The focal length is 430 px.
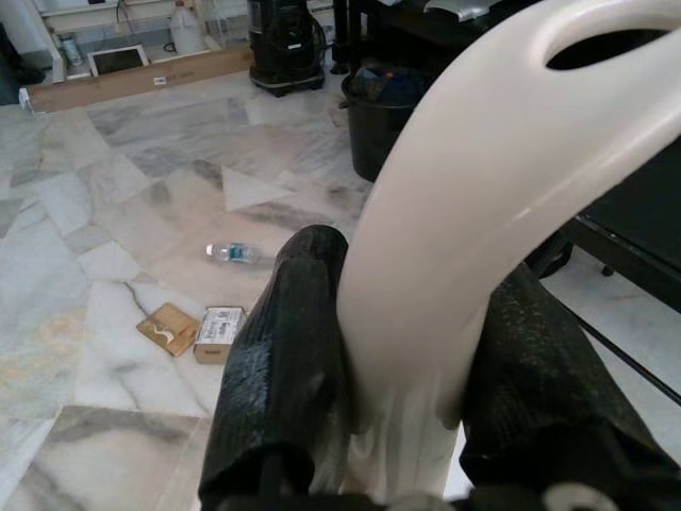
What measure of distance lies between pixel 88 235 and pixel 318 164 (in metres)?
0.69

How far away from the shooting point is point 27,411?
81.7 centimetres

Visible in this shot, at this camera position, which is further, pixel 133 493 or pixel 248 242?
pixel 248 242

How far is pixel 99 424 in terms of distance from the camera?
0.79 metres

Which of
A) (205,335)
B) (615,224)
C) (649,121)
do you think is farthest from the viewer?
(205,335)

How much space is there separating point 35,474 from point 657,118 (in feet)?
3.18

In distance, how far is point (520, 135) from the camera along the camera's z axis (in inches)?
2.66

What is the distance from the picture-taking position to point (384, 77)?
1.18 m

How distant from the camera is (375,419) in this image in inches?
2.72

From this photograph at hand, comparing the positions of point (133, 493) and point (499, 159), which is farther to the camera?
point (133, 493)

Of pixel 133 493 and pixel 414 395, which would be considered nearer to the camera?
pixel 414 395

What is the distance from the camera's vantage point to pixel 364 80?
1.20 m

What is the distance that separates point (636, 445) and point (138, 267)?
1144 mm

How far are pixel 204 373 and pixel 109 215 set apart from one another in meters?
0.64

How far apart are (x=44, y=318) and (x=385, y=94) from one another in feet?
3.24

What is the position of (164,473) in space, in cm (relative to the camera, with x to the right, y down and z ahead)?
(-29.9, 37.7, 73.0)

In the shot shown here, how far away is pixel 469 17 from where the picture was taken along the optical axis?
1.03m

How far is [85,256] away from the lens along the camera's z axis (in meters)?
1.11

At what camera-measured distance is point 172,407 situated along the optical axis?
809 millimetres

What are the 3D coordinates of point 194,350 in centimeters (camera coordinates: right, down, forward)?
(-29.3, 19.9, 86.0)

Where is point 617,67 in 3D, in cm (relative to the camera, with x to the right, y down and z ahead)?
(4.2, -2.8, 6.5)

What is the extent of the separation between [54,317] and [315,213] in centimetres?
66.9

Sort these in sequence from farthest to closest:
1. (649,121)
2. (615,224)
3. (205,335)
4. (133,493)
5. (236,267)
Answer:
1. (236,267)
2. (205,335)
3. (133,493)
4. (615,224)
5. (649,121)
